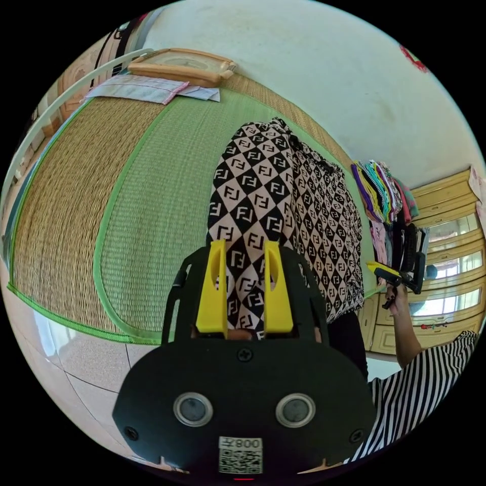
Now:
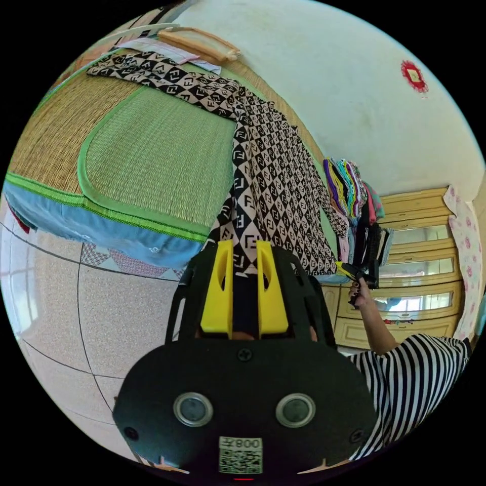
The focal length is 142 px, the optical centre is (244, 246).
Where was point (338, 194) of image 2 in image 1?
[373, 204]
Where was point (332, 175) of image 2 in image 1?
[363, 182]
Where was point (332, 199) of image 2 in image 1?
[367, 209]
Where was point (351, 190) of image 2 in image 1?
[385, 198]
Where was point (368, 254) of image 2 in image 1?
[406, 259]
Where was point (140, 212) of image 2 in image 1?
hidden
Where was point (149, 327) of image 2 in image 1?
hidden
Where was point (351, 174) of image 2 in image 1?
[383, 178]
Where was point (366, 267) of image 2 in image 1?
[405, 273]
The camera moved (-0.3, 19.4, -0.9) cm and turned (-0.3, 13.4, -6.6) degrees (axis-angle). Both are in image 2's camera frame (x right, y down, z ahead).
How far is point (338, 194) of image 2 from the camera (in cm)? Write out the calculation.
In image 1: (373, 204)
Lens distortion: too large to triangulate
Depth by eye ≈ 86.8 cm
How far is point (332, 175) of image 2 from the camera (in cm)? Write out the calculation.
In image 1: (363, 182)
Lens distortion: too large to triangulate
Depth by eye ≈ 90.3 cm
